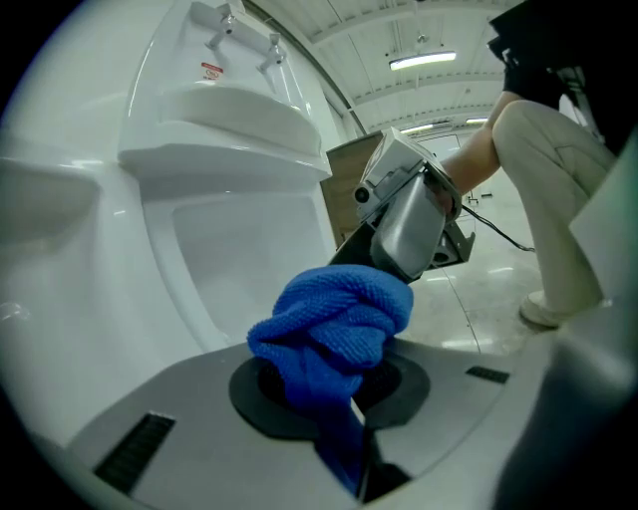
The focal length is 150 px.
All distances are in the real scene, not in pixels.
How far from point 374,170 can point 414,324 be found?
0.392 m

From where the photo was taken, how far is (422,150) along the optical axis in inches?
4.62

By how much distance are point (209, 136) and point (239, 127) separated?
33 mm

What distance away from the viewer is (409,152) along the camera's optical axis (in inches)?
4.25

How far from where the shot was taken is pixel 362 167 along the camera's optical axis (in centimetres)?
81.2

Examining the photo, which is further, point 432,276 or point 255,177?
point 432,276

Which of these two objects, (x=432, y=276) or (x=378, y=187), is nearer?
(x=378, y=187)

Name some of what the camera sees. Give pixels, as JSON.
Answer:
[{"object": "cloth", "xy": [334, 318]}]

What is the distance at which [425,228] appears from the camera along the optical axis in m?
0.084

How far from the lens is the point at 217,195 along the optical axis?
13.5 cm

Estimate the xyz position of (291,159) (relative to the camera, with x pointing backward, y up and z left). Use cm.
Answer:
(-16.8, 11.8, 3.7)

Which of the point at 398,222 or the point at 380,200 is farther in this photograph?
the point at 380,200

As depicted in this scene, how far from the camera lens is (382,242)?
0.255 feet

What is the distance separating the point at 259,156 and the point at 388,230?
0.471 feet

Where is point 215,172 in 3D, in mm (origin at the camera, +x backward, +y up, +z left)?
(-119, 79, 102)

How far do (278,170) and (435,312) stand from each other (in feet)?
1.642

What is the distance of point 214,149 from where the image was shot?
94 mm

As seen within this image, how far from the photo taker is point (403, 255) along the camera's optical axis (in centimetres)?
7.7
